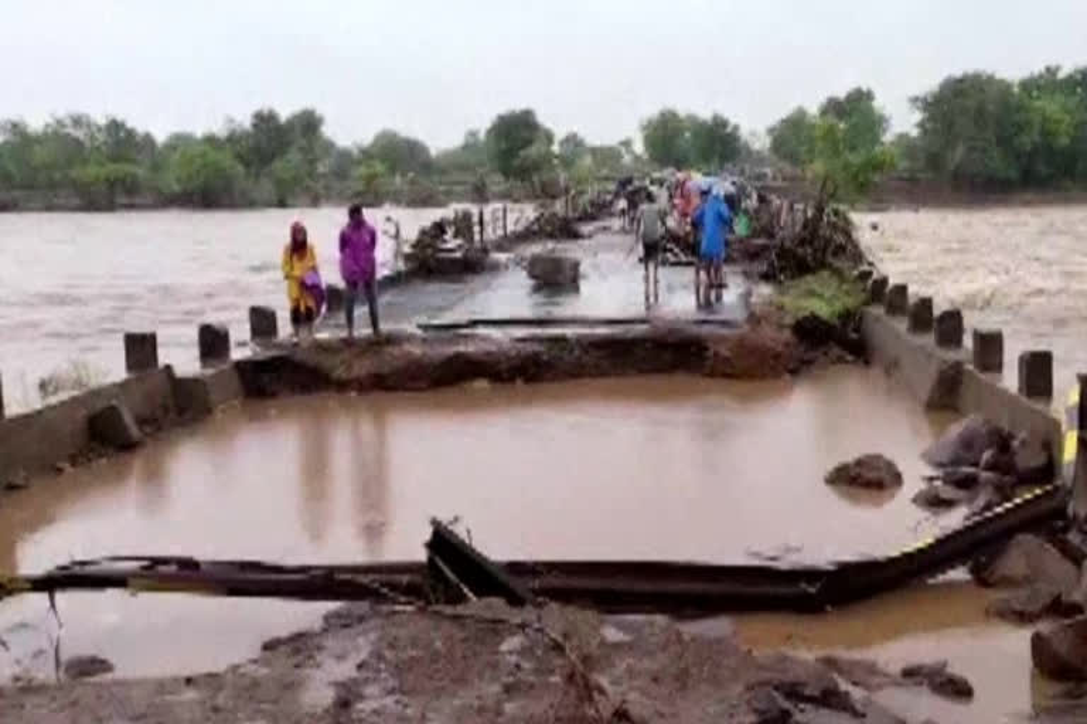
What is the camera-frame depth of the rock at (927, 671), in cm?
702.5
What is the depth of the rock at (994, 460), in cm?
1044.5
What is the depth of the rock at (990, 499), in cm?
995.3
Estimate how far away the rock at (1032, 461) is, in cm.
1012.5
